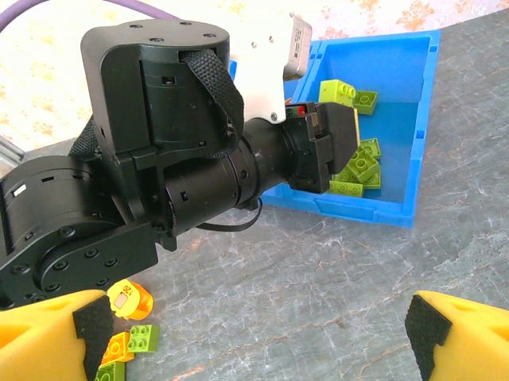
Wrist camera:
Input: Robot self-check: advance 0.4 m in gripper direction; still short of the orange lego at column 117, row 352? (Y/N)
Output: N
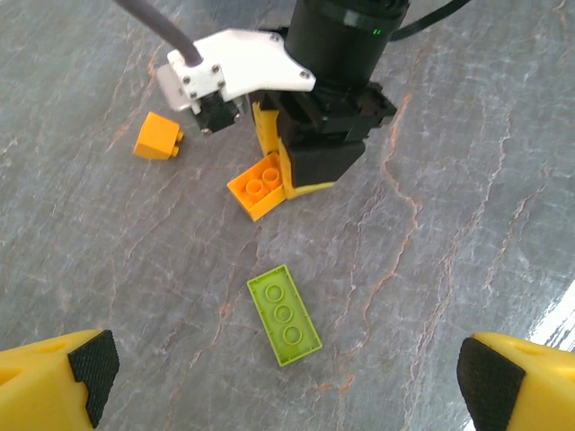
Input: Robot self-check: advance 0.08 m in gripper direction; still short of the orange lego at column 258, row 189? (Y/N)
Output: Y
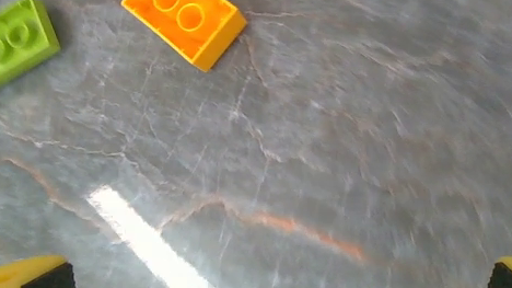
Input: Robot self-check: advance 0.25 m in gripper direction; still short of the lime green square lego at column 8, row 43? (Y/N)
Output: N
